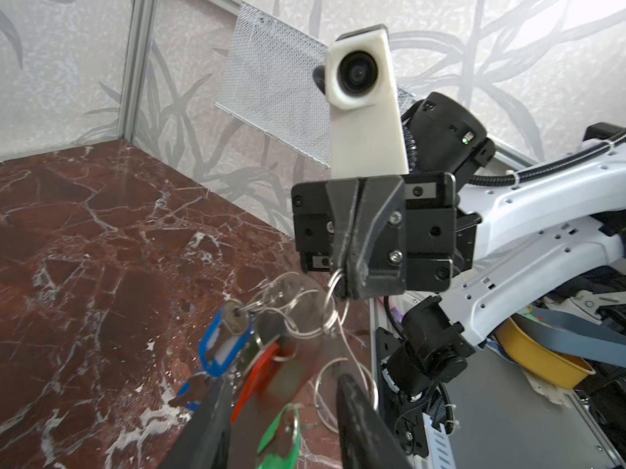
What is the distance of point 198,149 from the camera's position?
71.5 centimetres

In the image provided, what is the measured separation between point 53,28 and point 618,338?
4.125ft

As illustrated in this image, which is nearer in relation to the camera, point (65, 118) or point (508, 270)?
point (508, 270)

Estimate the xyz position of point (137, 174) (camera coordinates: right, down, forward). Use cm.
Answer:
(-38.8, -12.4, 58.0)

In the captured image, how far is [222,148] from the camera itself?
707mm

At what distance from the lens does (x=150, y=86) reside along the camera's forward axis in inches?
26.31

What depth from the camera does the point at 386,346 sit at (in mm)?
546

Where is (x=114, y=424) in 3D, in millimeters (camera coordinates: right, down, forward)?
(-193, 172, 256)

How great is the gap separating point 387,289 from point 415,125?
152 millimetres

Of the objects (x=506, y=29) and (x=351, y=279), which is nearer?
(x=351, y=279)

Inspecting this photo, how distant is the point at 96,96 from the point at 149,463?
695 millimetres

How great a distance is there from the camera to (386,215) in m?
0.149

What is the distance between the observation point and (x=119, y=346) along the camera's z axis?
31.0 cm

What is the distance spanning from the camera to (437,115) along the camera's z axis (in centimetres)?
23.7

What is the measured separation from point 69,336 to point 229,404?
0.324 meters

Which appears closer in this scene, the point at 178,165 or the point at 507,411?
the point at 507,411

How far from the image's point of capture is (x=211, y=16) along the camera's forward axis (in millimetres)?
595

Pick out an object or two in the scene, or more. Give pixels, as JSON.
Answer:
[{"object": "keyring", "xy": [332, 316]}]
